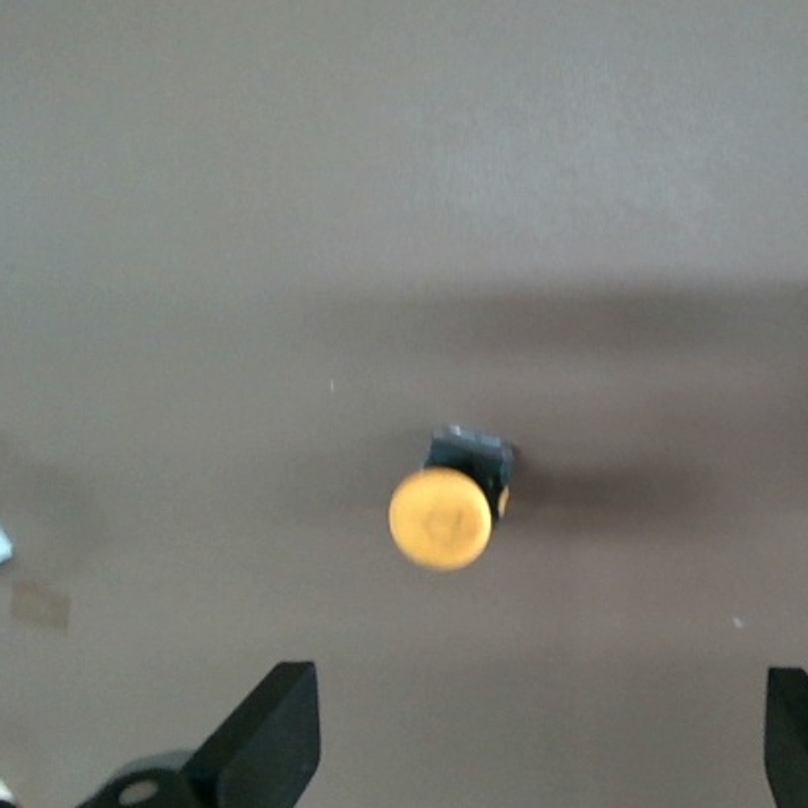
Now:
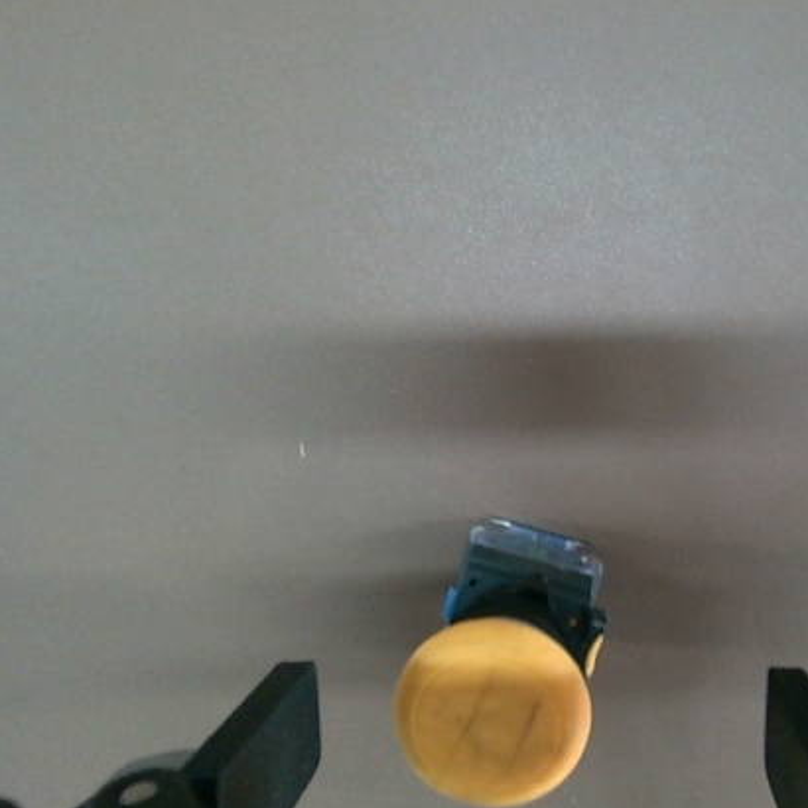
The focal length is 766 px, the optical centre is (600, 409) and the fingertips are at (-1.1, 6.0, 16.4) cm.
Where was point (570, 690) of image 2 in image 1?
[478, 506]
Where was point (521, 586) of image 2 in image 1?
[459, 462]
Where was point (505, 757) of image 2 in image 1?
[446, 540]
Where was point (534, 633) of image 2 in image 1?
[459, 478]
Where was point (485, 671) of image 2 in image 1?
[435, 495]
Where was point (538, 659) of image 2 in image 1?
[462, 490]
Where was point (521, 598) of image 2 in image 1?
[458, 466]
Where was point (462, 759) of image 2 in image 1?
[424, 541]
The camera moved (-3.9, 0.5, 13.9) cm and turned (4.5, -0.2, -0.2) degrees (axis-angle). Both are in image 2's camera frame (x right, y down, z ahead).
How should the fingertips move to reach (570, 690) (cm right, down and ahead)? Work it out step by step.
Match in image 1: (478, 506)
Lens distortion: small
With the camera's turn undone = (478, 506) rotated by (-4.5, 0.2, 0.2) degrees = (479, 567)
Disparity in y = 567 − 690 = -123 px
Pixels from centre = 567 − 409 = 158 px
Depth = (focal length × move down − pixels from centre × move ahead) ÷ disparity = (766 × 0.5 − 158 × 13.9) ÷ (-123) = (383 − 2196.2) ÷ (-123) = -1813.2 ÷ (-123) = 14.7 cm
Right of the camera = (x − centre x) × depth ÷ focal length = (570 − 600) × 14.7 ÷ 766 = -0.6 cm
Down from the camera = (y − centre y) × depth ÷ focal length = (690 − 409) × 14.7 ÷ 766 = 5.4 cm
Offset = (right, down, depth) − fingertips = (-0.6, 5.4, 14.7) − (-1.1, 6.0, 16.4) = (0.5, -0.6, -1.7) cm
Would the fingertips close on that exact spot? yes
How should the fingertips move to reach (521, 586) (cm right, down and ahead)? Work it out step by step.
Match in image 1: (459, 462)
Lens distortion: small
With the camera's turn undone = (459, 462) rotated by (-4.5, 0.2, 0.2) degrees = (460, 522)
Disparity in y = 522 − 586 = -64 px
Pixels from centre = 522 − 409 = 113 px
Depth = (focal length × move down − pixels from centre × move ahead) ÷ disparity = (766 × 0.5 − 113 × 13.9) ÷ (-64) = (383 − 1570.7) ÷ (-64) = -1187.7 ÷ (-64) = 18.6 cm
Right of the camera = (x − centre x) × depth ÷ focal length = (521 − 600) × 18.6 ÷ 766 = -1.9 cm
Down from the camera = (y − centre y) × depth ÷ focal length = (586 − 409) × 18.6 ÷ 766 = 4.3 cm
Offset = (right, down, depth) − fingertips = (-1.9, 4.3, 18.6) − (-1.1, 6.0, 16.4) = (-0.8, -1.7, 2.2) cm
Would the fingertips close on that exact spot? no
